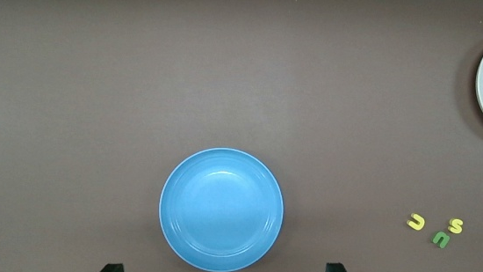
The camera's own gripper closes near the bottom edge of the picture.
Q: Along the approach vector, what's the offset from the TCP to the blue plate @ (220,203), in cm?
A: 38.9 centimetres
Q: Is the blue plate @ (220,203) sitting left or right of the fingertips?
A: Left
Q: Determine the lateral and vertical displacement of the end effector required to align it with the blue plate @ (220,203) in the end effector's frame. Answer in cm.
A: 3.4 centimetres left / 7.4 centimetres down
